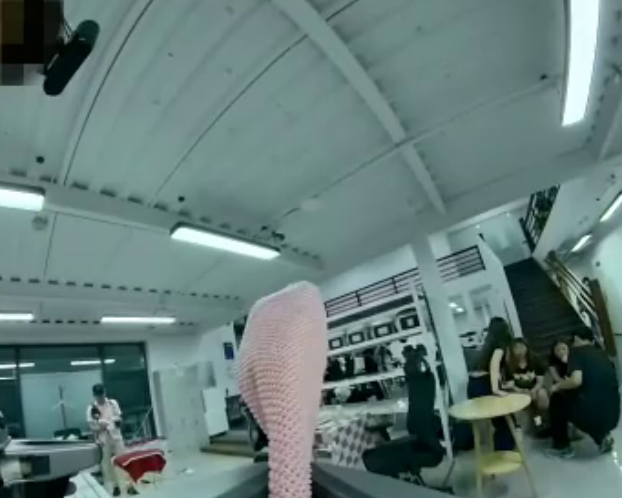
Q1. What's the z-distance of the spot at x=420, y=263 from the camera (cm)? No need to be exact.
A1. 336 centimeters.

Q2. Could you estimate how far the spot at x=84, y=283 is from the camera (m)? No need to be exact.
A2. 2.97 meters.

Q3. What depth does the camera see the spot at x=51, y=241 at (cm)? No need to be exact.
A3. 214 centimeters.

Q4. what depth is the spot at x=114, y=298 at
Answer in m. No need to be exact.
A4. 3.31 meters.

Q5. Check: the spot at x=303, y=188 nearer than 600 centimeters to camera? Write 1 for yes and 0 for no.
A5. 1

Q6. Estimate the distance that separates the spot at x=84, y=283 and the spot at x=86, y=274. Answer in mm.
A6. 277 millimeters.

